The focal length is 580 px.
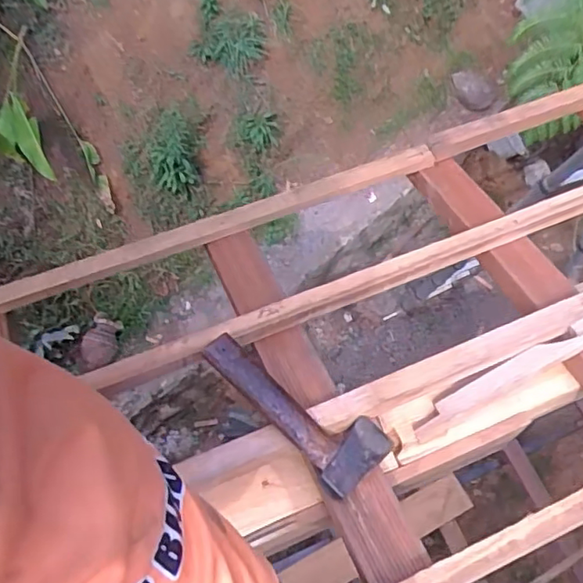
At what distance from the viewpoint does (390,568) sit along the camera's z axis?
0.589 metres

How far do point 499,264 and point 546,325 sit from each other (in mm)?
138

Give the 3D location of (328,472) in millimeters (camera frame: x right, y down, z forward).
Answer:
(40, 195, 620)

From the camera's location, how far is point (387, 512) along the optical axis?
2.059 ft

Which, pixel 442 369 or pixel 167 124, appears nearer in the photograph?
pixel 442 369

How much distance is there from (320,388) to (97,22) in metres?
2.332

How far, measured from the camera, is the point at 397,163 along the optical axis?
93.1cm

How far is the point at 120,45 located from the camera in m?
2.585

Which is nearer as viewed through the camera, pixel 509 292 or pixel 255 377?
pixel 255 377

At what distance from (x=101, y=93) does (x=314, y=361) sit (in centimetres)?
227.5

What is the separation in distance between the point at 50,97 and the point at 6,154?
1.053 feet

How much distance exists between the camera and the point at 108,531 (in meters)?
0.223

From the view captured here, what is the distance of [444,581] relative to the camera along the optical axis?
1.822 ft

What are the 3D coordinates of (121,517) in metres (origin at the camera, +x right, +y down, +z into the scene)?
(-0.066, 0.088, 0.225)

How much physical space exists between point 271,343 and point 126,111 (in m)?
2.210

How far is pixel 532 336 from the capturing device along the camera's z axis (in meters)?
0.728

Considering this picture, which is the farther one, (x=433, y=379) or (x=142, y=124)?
(x=142, y=124)

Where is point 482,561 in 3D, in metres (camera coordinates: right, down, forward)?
(0.191, 0.270, 0.568)

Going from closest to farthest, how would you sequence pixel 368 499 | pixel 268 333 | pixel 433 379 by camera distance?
pixel 368 499 < pixel 433 379 < pixel 268 333

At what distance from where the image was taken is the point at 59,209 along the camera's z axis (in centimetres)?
277.0

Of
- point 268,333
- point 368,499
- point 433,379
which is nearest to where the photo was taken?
point 368,499

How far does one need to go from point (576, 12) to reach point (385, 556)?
8.324 feet

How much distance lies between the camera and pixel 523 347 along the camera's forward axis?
0.727 meters
